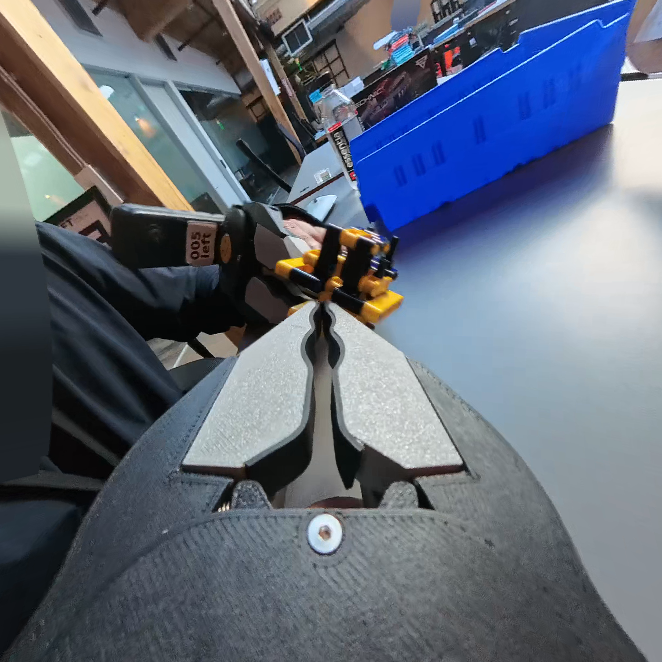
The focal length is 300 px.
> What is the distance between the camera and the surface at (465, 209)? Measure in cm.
36
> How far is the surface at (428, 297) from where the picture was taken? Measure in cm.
27
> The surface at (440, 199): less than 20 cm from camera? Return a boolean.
False
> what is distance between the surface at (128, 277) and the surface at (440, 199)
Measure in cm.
42
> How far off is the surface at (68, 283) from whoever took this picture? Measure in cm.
33
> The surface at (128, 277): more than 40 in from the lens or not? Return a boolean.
False
